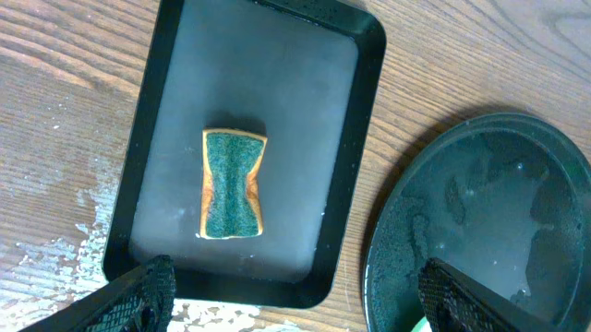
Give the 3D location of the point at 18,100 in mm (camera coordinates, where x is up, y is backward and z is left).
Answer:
(51, -233, 220)

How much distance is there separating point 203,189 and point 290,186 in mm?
84

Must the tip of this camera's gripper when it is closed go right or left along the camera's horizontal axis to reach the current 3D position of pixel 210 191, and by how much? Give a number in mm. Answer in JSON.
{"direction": "left", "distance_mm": 73}

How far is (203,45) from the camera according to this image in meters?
0.266

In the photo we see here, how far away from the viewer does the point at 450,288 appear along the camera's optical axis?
0.078 metres

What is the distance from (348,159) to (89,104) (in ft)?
0.759

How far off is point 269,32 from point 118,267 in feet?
0.793

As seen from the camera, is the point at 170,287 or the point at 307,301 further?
the point at 307,301

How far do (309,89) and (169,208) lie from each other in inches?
6.77

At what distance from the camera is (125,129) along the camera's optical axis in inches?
10.01

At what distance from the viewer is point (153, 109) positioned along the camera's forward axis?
0.248 meters

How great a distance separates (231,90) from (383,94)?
6.24 inches

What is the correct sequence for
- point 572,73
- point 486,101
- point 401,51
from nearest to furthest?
point 401,51 < point 486,101 < point 572,73

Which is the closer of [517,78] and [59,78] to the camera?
[59,78]

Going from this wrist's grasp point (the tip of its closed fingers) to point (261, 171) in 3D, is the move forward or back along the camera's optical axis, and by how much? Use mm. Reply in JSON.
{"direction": "forward", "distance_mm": 192}

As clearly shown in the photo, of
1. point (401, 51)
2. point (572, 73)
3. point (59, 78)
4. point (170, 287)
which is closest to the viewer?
point (170, 287)

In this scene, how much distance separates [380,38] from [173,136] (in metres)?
0.209

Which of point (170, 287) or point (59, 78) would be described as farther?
point (59, 78)

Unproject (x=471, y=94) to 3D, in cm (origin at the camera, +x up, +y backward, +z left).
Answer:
(8.5, -35.0, -20.3)

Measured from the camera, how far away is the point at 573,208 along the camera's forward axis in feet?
1.316

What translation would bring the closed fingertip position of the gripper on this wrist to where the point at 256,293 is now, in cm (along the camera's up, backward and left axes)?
(-8.2, -17.6, 3.8)

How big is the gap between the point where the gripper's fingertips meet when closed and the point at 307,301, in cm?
20.3

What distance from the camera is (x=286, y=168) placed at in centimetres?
29.4

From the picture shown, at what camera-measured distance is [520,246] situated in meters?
0.380

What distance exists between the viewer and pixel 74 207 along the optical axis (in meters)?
0.247

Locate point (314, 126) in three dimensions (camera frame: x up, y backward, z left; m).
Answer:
(0.040, -0.299, -0.016)

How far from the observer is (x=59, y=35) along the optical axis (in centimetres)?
23.7
